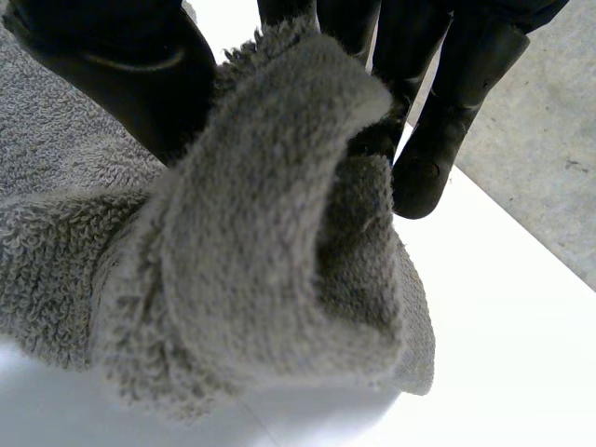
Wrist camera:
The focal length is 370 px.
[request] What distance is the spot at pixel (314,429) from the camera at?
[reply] Around 15.9 centimeters.
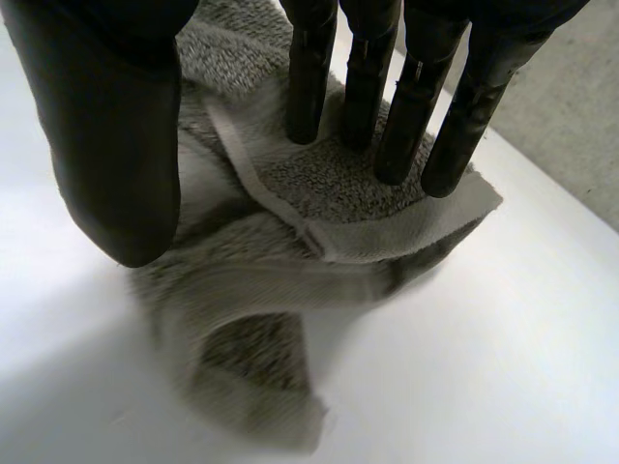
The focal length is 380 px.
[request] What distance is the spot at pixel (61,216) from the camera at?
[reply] Around 14.7 centimeters.
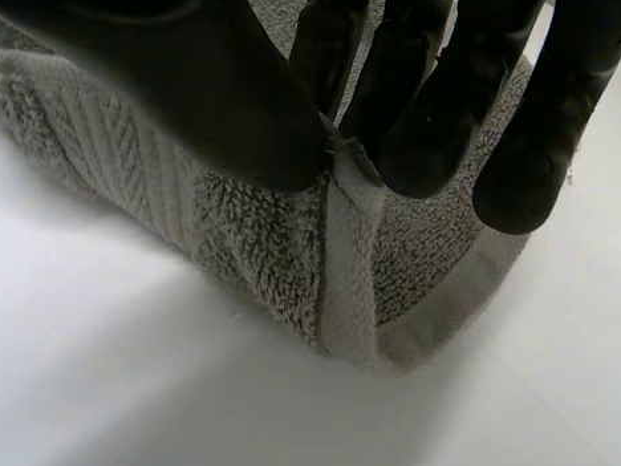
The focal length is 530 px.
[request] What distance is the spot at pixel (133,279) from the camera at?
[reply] Around 15.7 centimeters.
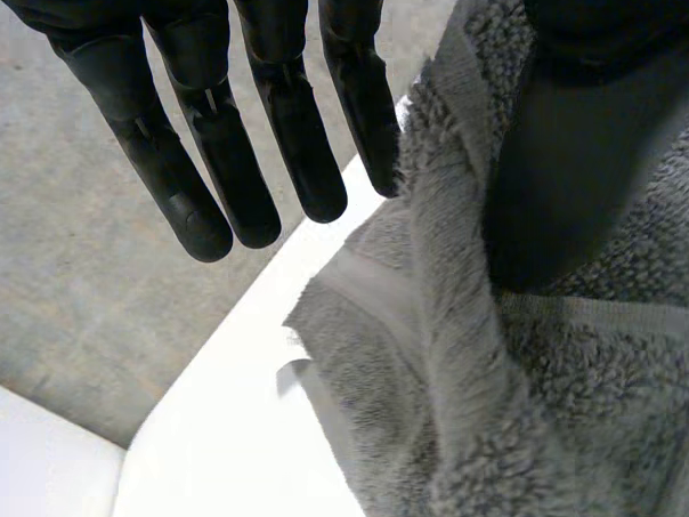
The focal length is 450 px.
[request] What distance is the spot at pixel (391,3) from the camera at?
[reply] Around 63.9 centimeters.
